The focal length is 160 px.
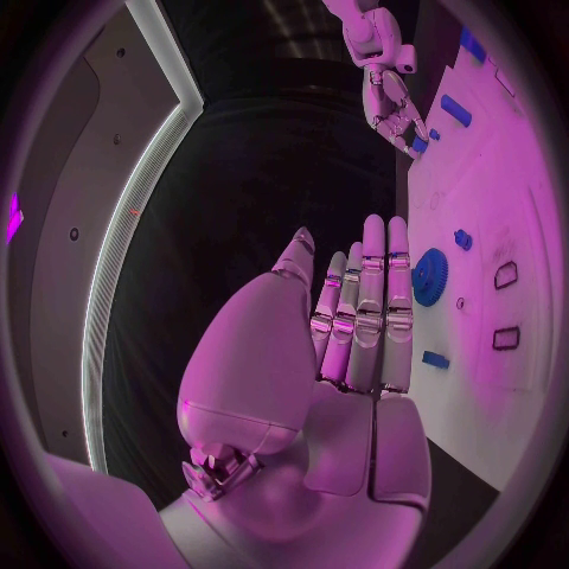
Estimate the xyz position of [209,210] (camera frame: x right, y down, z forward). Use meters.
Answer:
(-0.411, -0.316, 0.756)

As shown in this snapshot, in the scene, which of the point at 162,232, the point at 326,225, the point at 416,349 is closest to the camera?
the point at 416,349

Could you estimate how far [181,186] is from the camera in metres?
0.845

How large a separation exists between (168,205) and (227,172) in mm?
451

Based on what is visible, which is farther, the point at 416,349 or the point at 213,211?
the point at 213,211

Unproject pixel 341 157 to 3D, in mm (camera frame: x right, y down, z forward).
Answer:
(264, -502, 669)

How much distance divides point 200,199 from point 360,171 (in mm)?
841

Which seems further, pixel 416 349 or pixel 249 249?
pixel 249 249

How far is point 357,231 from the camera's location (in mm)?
601

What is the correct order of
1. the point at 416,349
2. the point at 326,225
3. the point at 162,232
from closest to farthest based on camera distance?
1. the point at 416,349
2. the point at 326,225
3. the point at 162,232

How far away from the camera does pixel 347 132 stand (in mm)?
689

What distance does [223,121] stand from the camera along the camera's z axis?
89.8cm

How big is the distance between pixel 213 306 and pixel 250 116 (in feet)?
3.276

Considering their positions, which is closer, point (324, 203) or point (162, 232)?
point (324, 203)

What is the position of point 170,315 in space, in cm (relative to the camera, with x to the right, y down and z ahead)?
(-60.8, 12.5, 70.3)

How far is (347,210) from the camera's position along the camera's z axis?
2.042ft

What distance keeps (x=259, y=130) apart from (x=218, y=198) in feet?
1.397

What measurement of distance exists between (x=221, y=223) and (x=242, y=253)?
7.40 inches

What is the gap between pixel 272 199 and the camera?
27.30 inches

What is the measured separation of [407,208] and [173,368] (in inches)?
39.83

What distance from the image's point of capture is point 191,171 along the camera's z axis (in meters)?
0.855

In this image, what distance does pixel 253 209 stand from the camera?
27.69 inches

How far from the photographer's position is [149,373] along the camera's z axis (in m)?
0.671
